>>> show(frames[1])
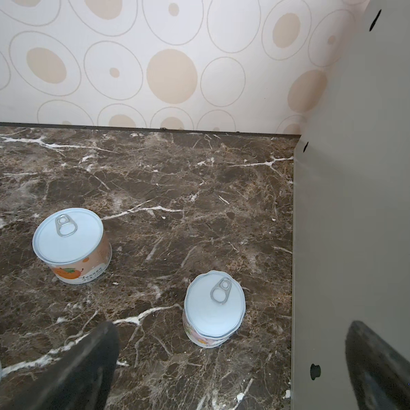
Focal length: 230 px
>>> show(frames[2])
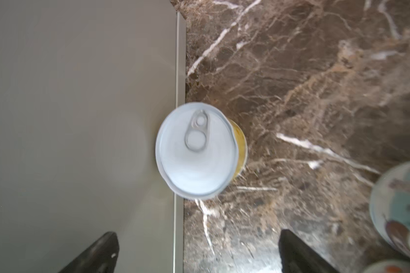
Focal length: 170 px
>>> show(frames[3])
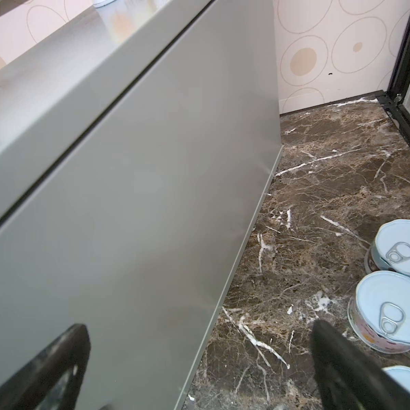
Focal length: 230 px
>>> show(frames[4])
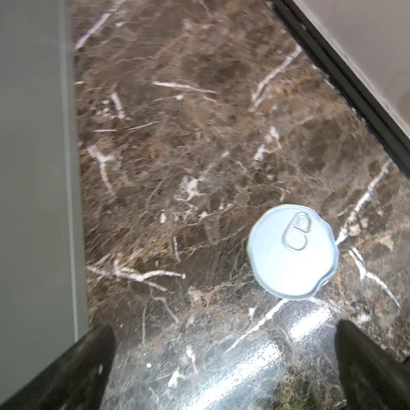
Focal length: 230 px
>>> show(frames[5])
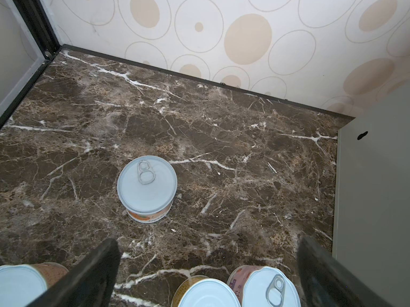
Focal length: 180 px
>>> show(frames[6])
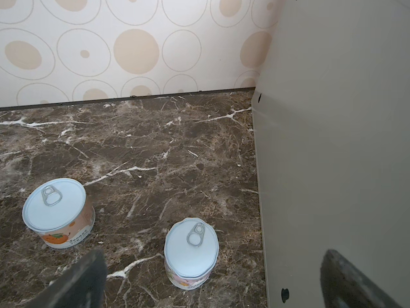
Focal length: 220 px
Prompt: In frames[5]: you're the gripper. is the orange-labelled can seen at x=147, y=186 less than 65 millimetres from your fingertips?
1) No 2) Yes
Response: 1)

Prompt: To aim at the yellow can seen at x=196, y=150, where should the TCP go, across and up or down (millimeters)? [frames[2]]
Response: 0 millimetres to the left and 20 millimetres up.

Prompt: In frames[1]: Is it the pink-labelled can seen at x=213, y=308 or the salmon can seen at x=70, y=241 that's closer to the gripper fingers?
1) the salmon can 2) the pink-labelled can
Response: 2)

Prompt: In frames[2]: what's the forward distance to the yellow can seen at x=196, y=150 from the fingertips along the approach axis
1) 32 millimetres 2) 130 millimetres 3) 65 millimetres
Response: 3)

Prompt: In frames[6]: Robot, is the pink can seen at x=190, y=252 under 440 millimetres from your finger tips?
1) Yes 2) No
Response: 1)

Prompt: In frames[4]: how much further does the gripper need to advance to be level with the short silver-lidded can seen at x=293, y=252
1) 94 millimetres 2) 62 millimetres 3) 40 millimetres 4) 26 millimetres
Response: 1)

